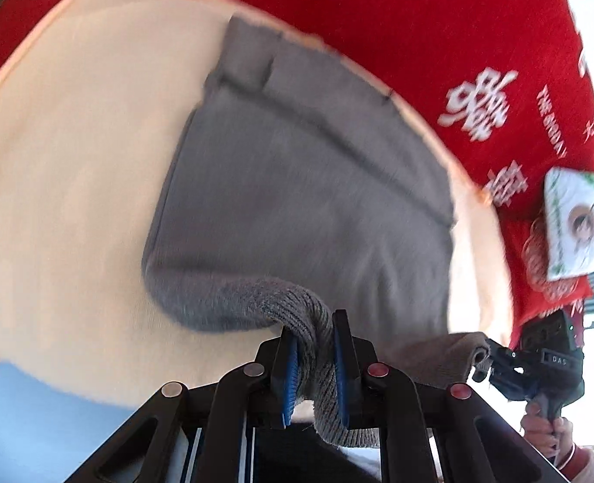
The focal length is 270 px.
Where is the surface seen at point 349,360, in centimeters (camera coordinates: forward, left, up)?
(8.2, -1.7, -4.0)

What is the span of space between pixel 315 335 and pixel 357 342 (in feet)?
0.069

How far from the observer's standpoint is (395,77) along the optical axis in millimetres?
502

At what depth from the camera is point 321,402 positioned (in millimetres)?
105

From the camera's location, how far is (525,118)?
1.537 feet

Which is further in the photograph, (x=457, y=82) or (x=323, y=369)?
(x=457, y=82)

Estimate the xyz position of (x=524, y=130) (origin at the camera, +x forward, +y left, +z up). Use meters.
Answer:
(0.505, -0.656, 0.332)

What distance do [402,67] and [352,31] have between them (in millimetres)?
146

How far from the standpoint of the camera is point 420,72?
0.470 meters

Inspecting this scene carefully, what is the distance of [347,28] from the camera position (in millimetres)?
406

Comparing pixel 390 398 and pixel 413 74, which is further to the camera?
pixel 413 74

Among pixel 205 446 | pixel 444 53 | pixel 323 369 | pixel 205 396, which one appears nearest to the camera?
pixel 205 446

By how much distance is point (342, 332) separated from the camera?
9.9cm

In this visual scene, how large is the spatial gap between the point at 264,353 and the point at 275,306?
2.4 cm

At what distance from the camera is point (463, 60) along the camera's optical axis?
1.318 feet

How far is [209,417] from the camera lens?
0.056m

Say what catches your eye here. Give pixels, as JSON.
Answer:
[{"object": "white printed packet", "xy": [575, 226]}, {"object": "grey knit garment", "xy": [297, 196]}, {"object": "red printed tablecloth", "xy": [423, 18]}, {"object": "cream cloth", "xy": [67, 170]}]

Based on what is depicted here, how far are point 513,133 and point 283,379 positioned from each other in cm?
86.2
